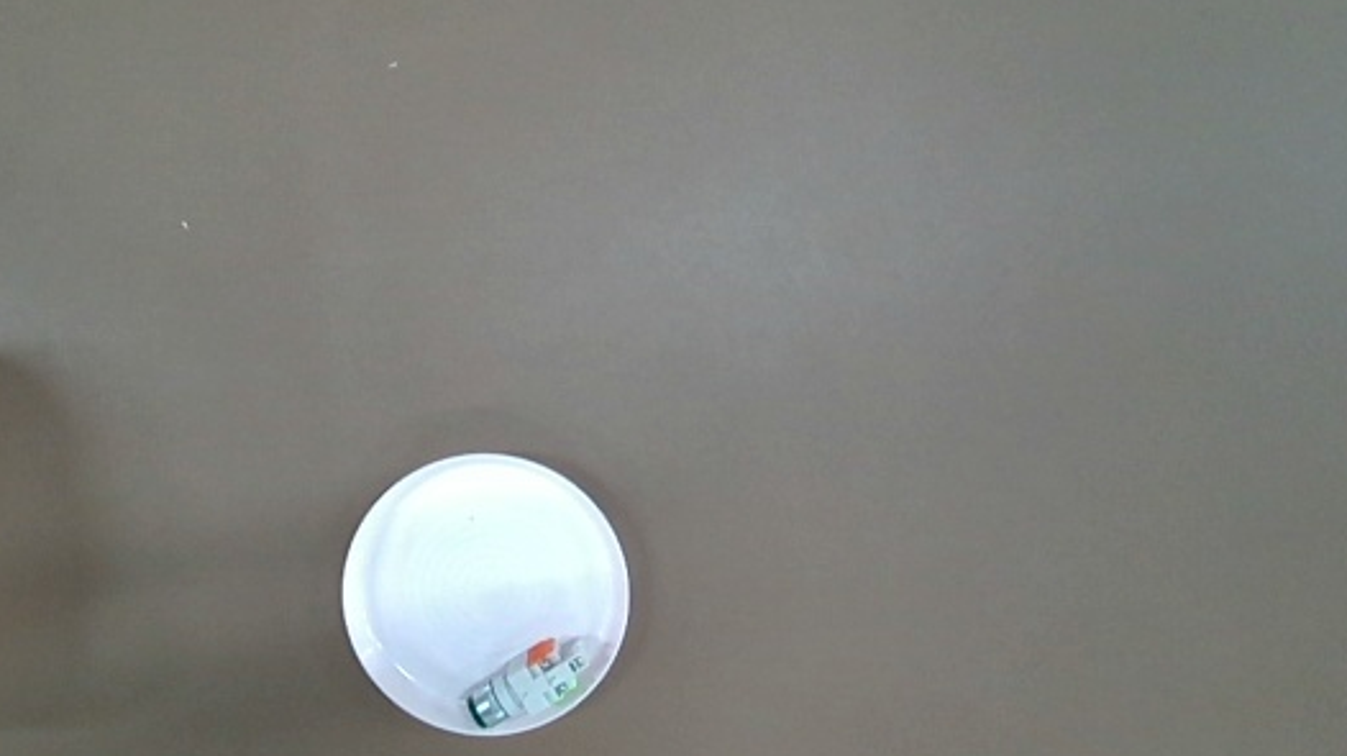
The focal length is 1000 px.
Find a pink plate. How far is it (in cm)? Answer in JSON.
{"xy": [459, 554], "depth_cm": 64.4}
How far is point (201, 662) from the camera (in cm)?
65.5
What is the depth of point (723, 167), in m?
0.627
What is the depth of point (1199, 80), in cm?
62.2
